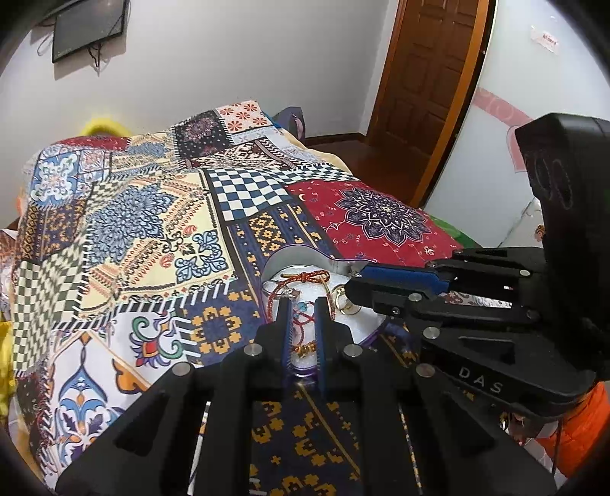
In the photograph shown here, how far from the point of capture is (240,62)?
0.995 meters

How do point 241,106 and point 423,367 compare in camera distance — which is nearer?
point 423,367

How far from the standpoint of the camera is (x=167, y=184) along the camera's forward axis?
26.1 centimetres

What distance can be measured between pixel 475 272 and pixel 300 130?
1.392 meters

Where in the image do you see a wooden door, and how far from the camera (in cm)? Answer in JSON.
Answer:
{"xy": [431, 76], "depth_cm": 121.0}

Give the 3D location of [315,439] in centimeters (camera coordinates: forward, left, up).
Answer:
(11.3, -0.6, -12.5)

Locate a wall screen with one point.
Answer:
(89, 27)

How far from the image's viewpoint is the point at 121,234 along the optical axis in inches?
7.90

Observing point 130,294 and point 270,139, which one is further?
point 270,139

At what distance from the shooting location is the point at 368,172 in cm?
167.3

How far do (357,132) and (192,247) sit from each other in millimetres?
2211

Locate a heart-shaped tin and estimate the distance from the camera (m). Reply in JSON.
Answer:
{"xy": [305, 256], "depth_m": 0.189}

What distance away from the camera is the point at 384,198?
305mm

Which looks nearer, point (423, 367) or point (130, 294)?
point (423, 367)

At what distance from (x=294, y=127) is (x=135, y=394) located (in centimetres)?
141.8

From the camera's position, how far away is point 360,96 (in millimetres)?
1711

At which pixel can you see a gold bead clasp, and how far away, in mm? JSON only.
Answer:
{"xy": [302, 347], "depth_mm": 136}

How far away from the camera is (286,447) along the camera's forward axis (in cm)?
10.8

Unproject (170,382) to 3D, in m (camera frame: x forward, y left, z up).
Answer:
(0.058, 0.044, -0.044)

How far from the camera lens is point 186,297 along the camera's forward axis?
17.9 centimetres

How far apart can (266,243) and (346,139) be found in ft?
6.801
